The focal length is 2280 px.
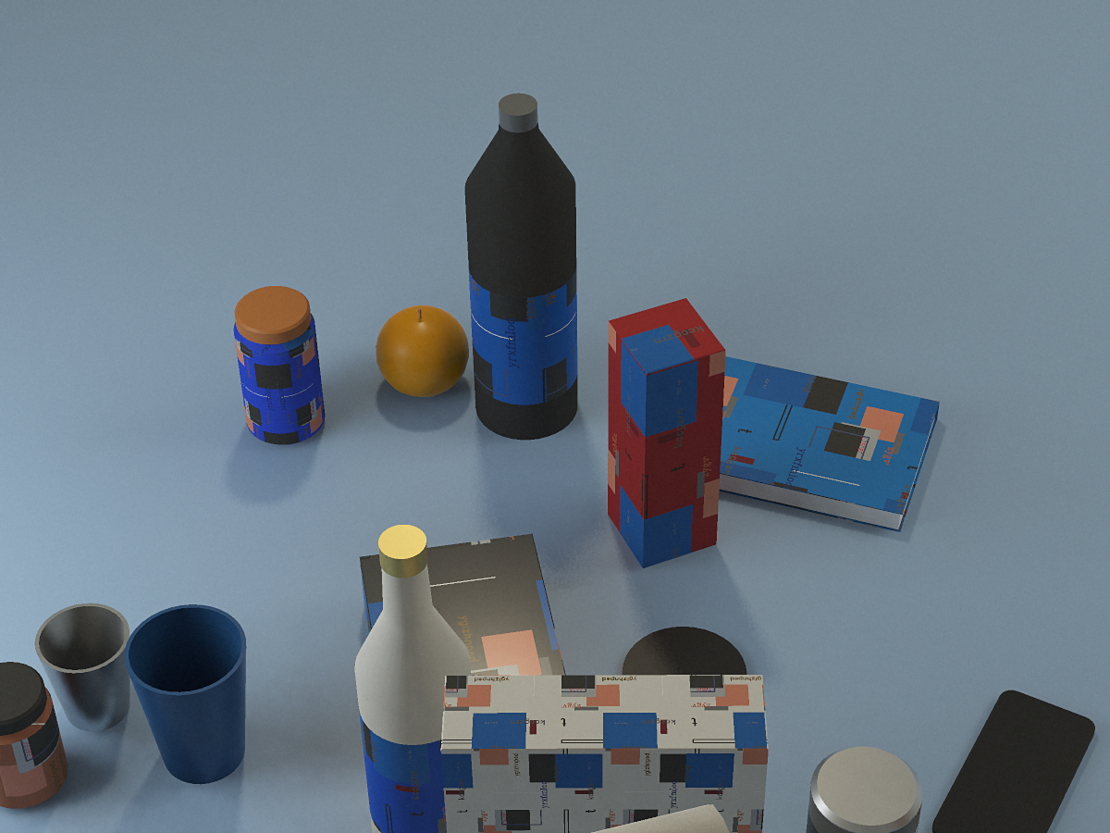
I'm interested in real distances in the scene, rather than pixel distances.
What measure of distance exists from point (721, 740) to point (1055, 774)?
448mm

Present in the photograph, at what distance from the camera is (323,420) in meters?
1.940

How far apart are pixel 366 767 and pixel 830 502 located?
492mm

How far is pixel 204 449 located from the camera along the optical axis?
6.326ft

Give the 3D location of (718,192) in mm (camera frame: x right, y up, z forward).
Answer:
(156, 214, 2185)

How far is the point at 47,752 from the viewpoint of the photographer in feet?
5.327

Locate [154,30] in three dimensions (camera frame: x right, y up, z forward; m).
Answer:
(-0.423, 0.407, 2.407)

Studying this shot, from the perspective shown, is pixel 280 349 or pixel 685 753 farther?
pixel 280 349

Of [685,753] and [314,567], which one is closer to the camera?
[685,753]

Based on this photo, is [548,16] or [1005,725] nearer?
[1005,725]

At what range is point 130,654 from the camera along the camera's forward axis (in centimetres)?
161.3

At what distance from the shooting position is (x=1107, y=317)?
2.039 metres

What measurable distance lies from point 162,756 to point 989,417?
0.754 meters

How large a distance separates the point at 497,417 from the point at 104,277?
0.427 meters

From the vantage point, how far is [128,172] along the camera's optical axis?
2.221 m

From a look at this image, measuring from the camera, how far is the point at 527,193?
1.770m

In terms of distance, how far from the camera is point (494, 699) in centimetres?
132.3

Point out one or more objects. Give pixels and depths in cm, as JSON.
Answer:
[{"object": "book", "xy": [822, 443], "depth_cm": 189.2}, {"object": "cup", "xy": [189, 663], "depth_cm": 166.9}]
